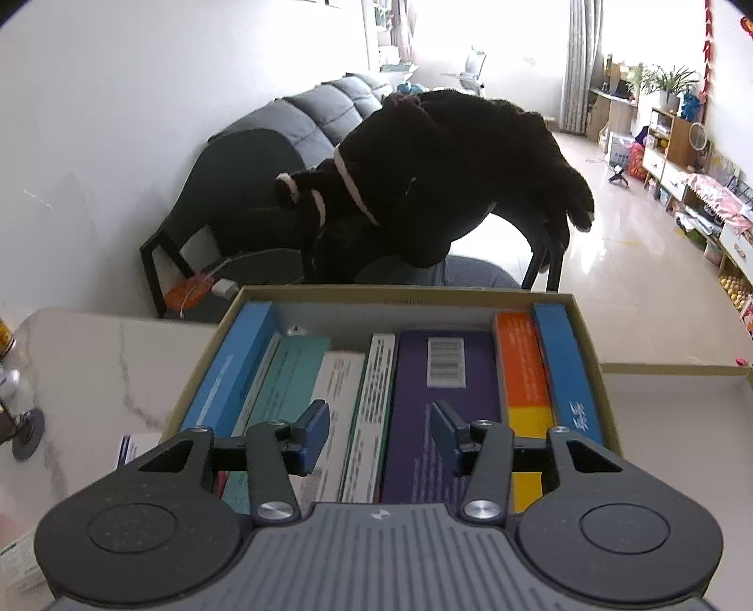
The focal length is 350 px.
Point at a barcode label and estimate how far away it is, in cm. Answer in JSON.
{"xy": [443, 376], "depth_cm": 21.1}
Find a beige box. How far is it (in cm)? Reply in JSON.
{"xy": [566, 298], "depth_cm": 21.0}
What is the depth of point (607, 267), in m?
1.630
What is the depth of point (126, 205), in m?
0.736
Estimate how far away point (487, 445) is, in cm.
7.8
